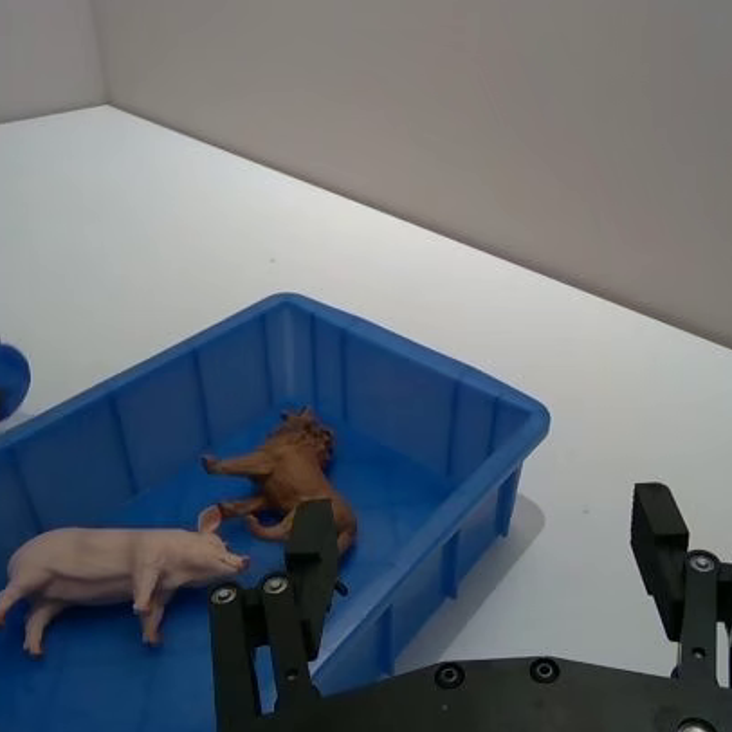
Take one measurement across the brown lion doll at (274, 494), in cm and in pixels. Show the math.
True size ≈ 6.2 cm
Edge pixels: (205, 512), (329, 480)
Size in the image = √((329 - 205)² + (512 - 480)²) = 128 px
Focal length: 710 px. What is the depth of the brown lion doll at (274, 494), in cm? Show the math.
Distance from the camera = focal length × true size / size in the image = 710 × 6.2 / 128 = 34.4 cm
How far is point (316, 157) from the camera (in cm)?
72.2
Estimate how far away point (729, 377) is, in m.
0.500
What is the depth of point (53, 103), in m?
0.841
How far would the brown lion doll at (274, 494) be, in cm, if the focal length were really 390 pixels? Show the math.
Distance from the camera = focal length × true size / size in the image = 390 × 6.2 / 128 = 18.9 cm
